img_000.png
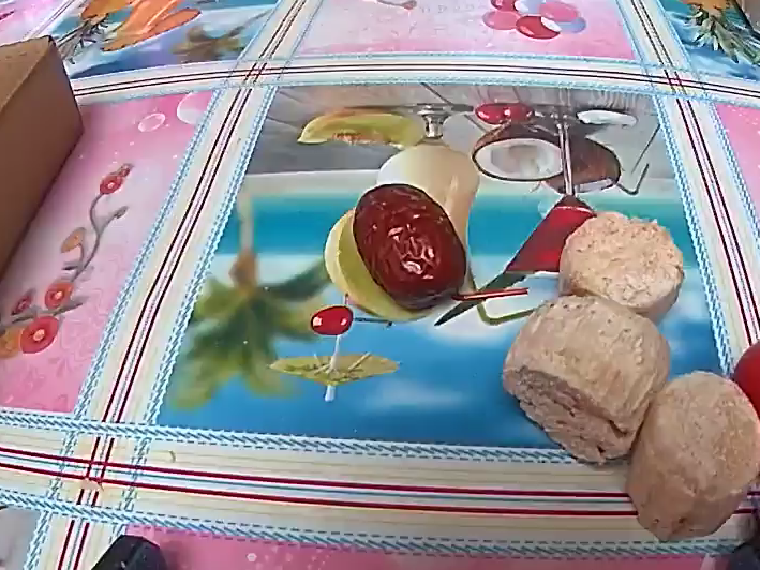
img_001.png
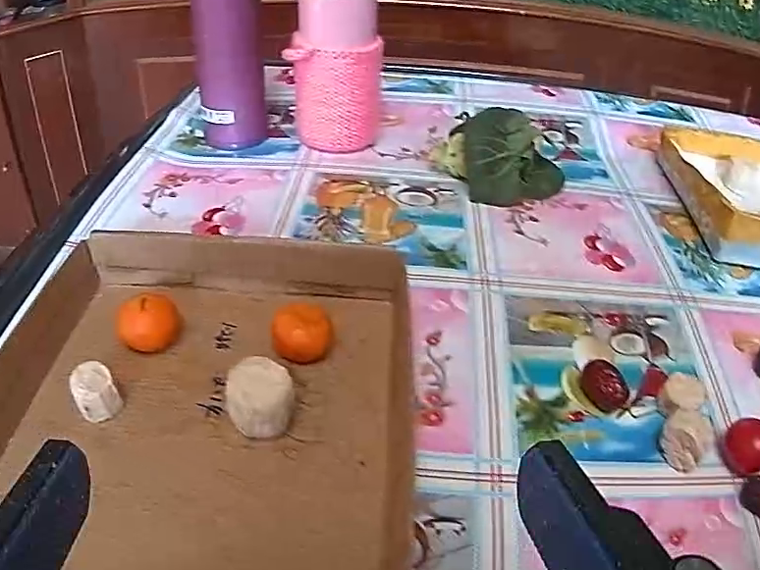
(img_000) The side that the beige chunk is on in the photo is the right.
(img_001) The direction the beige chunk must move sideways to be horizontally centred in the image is right.
